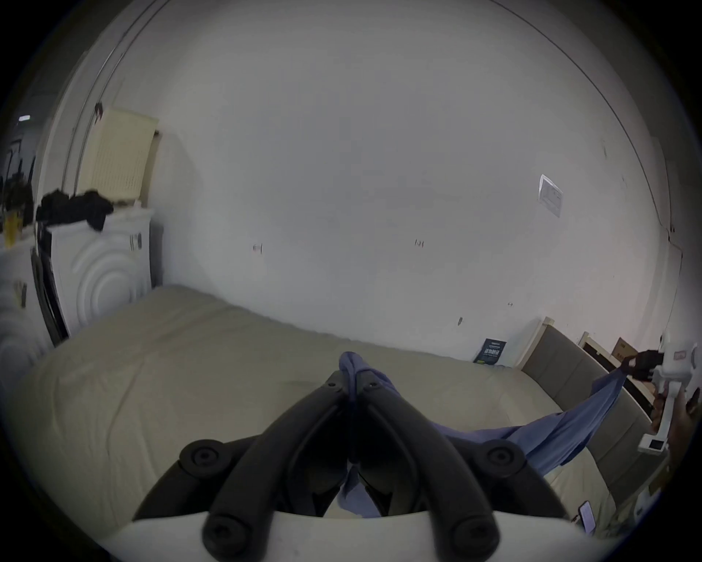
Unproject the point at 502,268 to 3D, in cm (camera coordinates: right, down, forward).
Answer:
(71.4, -6.4, 81.4)

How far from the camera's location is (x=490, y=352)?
947 millimetres

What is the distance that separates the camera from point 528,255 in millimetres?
789

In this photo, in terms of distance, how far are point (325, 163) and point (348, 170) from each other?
0.315 ft

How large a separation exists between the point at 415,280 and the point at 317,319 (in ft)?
1.50

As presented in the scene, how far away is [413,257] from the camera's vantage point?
811 millimetres

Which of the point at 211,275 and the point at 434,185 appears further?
the point at 211,275

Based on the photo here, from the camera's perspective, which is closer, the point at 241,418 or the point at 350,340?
the point at 241,418

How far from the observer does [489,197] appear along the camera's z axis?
0.72 meters

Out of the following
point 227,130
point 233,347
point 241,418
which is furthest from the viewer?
point 227,130

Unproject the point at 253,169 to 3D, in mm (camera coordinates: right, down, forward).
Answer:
(-404, -464, 715)

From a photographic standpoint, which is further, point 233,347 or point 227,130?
point 227,130

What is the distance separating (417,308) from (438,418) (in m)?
0.47

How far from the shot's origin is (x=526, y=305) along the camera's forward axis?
868mm

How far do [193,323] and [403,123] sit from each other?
42.97 inches

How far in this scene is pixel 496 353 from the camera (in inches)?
37.40

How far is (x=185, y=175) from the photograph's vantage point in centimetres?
70.9

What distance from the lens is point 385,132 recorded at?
664 mm

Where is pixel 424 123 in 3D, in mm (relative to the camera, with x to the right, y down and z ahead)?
(294, -637, 642)

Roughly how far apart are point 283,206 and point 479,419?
42.07 inches

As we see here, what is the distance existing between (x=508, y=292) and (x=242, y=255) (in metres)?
1.27

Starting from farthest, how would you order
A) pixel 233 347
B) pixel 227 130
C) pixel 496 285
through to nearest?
pixel 496 285, pixel 227 130, pixel 233 347

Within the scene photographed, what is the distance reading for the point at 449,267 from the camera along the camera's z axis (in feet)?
2.69
